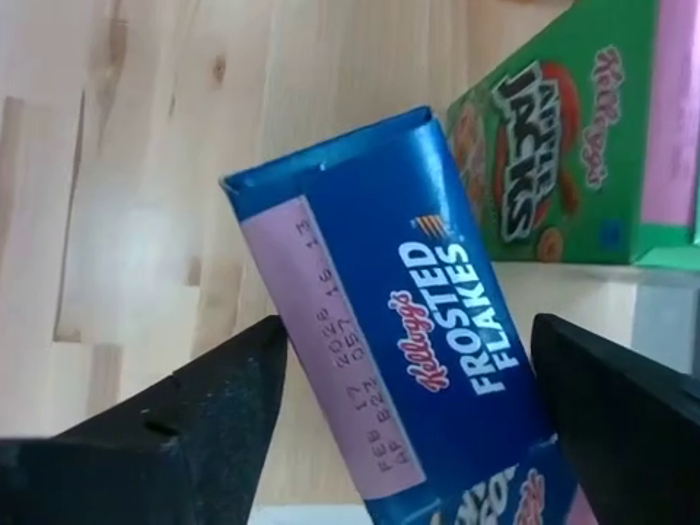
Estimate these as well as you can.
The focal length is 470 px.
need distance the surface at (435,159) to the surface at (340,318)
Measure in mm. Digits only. 32
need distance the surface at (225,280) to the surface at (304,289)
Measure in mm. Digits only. 272
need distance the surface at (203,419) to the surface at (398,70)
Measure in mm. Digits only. 186
